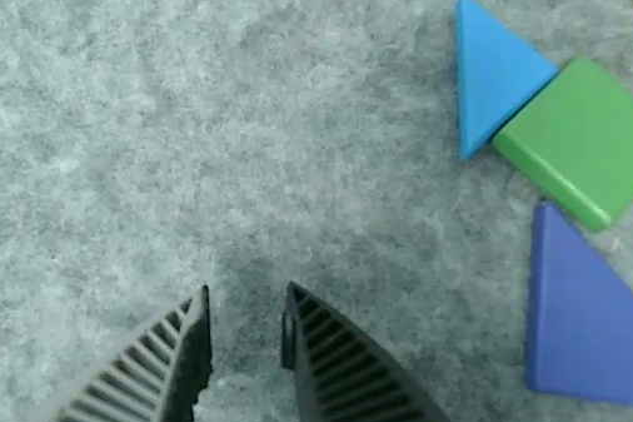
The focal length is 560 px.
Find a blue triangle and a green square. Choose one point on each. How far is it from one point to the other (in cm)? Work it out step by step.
Blue triangle: at (597, 346), depth ≈ 13.6 cm
Green square: at (586, 139), depth ≈ 14.4 cm
Gap in the image plane ≈ 5.1 cm
Depth gap = 14.4 - 13.6 = 0.8 cm
Straight-line distance = √(gap in the image plane² + depth gap²) = √(5.1² + 0.8²) = 5.2 cm
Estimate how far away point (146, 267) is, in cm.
15.7
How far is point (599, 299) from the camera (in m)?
0.138
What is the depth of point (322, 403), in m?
0.096
